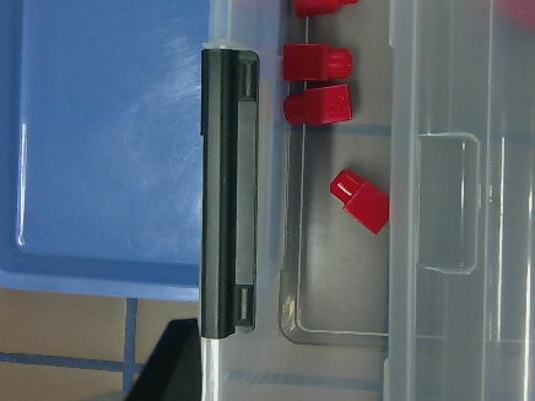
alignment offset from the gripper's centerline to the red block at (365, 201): right: 1.8cm; down: 4.3cm
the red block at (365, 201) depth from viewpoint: 47.6cm
